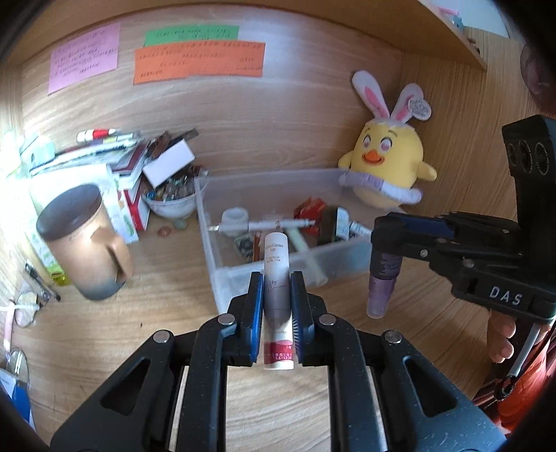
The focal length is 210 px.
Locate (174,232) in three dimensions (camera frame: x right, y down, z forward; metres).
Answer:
(-0.153, 0.010, 0.289)

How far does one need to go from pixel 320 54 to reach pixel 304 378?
1.528ft

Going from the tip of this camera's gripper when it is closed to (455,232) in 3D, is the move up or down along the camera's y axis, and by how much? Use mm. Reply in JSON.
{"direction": "up", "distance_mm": 29}

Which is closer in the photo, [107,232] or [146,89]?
[107,232]

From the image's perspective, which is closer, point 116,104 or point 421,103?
point 116,104

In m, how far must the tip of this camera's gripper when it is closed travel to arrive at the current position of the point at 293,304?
0.039

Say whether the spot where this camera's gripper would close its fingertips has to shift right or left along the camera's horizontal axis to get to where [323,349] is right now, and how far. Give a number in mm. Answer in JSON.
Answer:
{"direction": "right", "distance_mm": 17}

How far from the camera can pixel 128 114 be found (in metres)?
0.241

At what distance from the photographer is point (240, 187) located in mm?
291

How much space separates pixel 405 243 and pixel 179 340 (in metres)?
0.131

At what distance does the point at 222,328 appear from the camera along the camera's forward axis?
7.2 cm

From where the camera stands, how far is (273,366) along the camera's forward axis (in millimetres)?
89

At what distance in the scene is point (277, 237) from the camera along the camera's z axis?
0.131 meters

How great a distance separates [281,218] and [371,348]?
27.4 cm

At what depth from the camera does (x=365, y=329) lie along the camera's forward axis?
20.1 centimetres

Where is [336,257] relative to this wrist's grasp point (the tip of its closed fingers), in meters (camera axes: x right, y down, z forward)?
(0.059, -0.002, 0.077)

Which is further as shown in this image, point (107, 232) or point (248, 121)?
point (248, 121)

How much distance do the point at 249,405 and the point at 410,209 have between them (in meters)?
0.471

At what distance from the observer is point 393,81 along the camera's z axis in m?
0.349

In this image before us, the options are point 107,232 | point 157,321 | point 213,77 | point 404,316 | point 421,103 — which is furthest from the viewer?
point 421,103

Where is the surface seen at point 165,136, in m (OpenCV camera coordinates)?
(-0.156, -0.124, 0.249)

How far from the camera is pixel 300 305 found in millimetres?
87

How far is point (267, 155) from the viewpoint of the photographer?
38.5cm

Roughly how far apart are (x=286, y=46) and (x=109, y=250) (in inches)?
15.19

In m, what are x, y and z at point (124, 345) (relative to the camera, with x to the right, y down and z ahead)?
(-0.156, 0.122, 0.150)

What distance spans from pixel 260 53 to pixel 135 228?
331 millimetres

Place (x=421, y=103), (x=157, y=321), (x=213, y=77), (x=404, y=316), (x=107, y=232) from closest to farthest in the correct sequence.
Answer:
1. (x=107, y=232)
2. (x=157, y=321)
3. (x=404, y=316)
4. (x=213, y=77)
5. (x=421, y=103)
